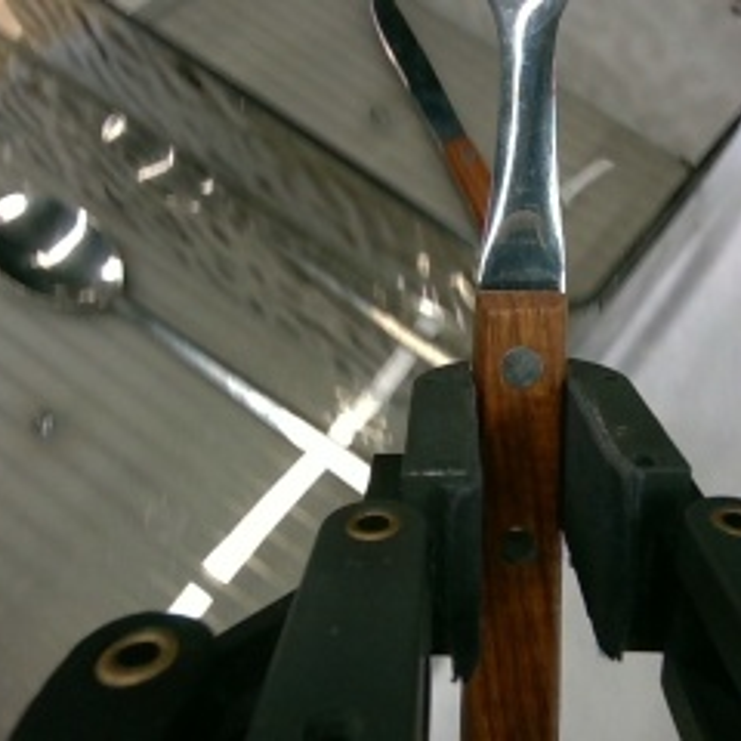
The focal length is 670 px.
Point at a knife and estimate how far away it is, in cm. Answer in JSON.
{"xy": [520, 307], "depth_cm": 9.0}
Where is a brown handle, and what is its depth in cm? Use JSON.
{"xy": [510, 690], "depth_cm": 9.3}
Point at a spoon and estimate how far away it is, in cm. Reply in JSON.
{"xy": [47, 248], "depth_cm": 23.7}
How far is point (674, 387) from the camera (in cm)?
25.7
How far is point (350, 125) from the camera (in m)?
0.293
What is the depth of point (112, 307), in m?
0.244
